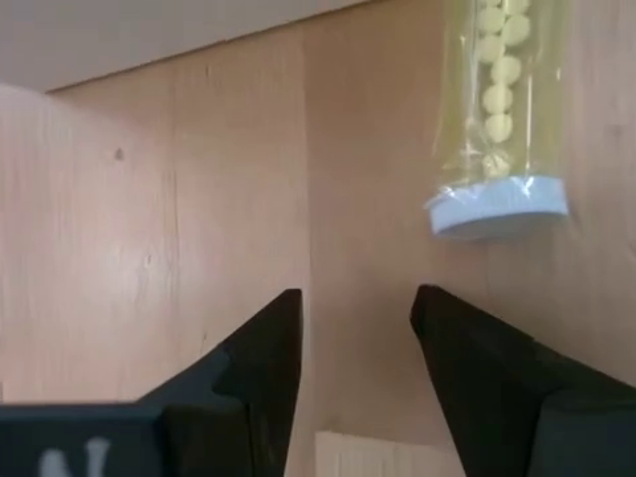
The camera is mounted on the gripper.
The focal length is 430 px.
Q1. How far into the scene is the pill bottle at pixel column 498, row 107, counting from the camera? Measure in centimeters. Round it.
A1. Depth: 9 centimeters.

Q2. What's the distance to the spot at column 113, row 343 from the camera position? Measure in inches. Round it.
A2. Its depth is about 5 inches.

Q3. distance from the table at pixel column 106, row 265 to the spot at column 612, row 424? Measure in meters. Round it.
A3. Just about 0.14 meters.

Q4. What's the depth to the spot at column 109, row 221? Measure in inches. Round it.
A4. 5 inches or so.

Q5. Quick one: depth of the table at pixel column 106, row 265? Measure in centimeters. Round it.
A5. It's roughly 14 centimeters from the lens.

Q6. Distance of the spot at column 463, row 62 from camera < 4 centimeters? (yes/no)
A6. no

